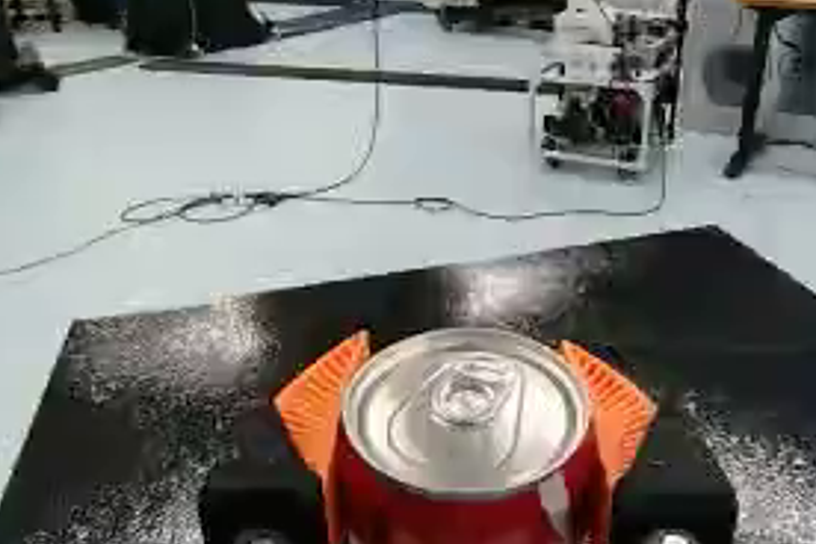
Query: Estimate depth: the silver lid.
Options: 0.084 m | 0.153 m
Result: 0.153 m
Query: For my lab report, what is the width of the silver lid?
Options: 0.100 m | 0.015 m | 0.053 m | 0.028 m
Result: 0.053 m
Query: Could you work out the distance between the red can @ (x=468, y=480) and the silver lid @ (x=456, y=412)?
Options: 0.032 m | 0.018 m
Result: 0.018 m
